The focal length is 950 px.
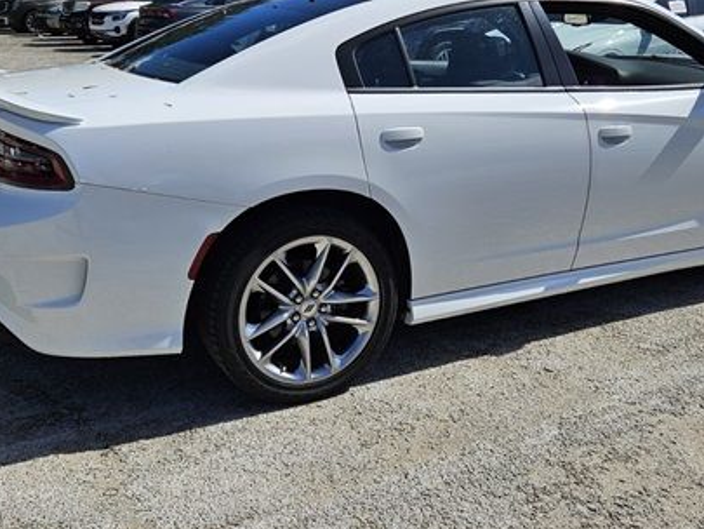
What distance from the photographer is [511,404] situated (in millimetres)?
3711

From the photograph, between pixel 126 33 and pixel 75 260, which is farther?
pixel 126 33

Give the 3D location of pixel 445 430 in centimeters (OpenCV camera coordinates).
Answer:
(35, 61, 353)

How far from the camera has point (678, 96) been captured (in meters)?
4.26

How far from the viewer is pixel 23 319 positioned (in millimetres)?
3363

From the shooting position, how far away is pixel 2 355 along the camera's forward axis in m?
4.18

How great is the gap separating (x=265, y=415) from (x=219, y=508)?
0.63m

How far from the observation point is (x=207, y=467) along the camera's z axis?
3321 mm

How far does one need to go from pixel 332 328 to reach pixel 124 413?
852 millimetres

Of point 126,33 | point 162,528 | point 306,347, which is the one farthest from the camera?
point 126,33

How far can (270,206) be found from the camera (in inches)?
137

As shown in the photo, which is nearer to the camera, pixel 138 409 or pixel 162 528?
pixel 162 528

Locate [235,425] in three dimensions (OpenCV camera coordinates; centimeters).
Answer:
(-43, 59, 360)

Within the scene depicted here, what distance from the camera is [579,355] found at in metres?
4.13

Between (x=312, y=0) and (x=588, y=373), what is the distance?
1963mm

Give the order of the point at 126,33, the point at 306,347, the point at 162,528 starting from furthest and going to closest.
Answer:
the point at 126,33, the point at 306,347, the point at 162,528

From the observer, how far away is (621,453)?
3.34 metres

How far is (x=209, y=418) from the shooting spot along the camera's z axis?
3.66 metres

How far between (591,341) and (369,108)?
154cm

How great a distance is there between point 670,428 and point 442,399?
87 cm

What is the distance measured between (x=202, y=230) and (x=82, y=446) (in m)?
0.89

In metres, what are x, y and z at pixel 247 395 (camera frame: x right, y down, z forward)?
(-0.40, 0.50, 3.74)

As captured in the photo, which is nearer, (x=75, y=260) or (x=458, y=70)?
(x=75, y=260)
